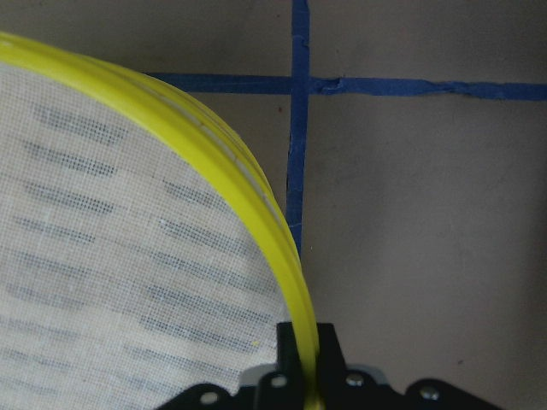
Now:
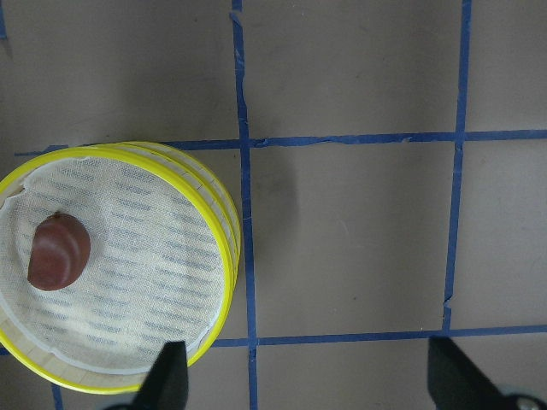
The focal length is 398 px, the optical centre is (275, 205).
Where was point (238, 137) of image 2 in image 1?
[289, 72]
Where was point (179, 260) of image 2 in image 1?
[179, 328]
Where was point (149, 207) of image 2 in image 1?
[108, 207]
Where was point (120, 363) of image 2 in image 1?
out of view
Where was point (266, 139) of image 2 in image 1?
[341, 80]
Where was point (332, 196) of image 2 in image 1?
[445, 192]
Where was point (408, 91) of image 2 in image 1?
out of view
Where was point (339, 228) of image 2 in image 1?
[451, 248]
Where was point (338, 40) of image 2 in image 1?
out of view
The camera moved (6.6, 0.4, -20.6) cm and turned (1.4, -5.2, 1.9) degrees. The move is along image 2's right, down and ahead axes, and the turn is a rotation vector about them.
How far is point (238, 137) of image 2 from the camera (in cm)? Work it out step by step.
Same point in image 1: (289, 72)
Lens distortion: small
Without the rotation = (289, 72) rotated by (-1.4, 5.2, -1.9) degrees = (321, 81)
Parallax in x = 321 - 238 = 83 px
Pixels from centre = 321 - 275 = 46 px
Depth = (focal length * move right - pixels from centre * move ahead) / parallax = (398 * 6.6 - 46 * (-20.6)) / 83 = (2626.8 - (-947.6)) / 83 = 3574.4 / 83 = 43.1 cm
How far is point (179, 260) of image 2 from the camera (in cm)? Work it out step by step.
Same point in image 1: (179, 328)
Lens distortion: small
Without the rotation = (179, 328) rotated by (-1.4, 5.2, -1.9) degrees = (220, 339)
Parallax in y = 339 - 260 = 79 px
Pixels from centre = 339 - 205 = 134 px
Depth = (focal length * move down - pixels from centre * move ahead) / parallax = (398 * 0.4 - 134 * (-20.6)) / 79 = (159.2 - (-2760.4)) / 79 = 2919.6 / 79 = 37.0 cm
